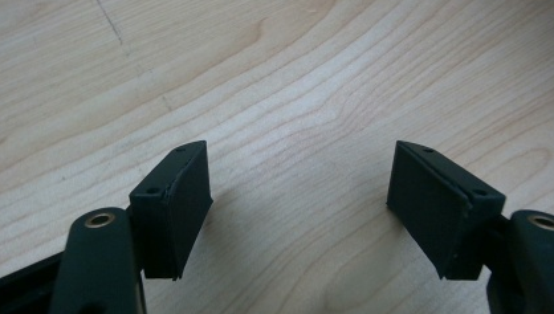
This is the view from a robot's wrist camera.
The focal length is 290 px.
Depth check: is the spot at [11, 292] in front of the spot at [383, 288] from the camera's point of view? yes
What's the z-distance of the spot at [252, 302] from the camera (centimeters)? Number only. 9.2
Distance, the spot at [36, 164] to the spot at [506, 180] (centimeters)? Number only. 18.8
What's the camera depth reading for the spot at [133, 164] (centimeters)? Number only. 11.8
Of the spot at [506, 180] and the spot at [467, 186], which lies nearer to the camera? spot at [467, 186]
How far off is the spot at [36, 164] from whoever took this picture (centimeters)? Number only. 12.1
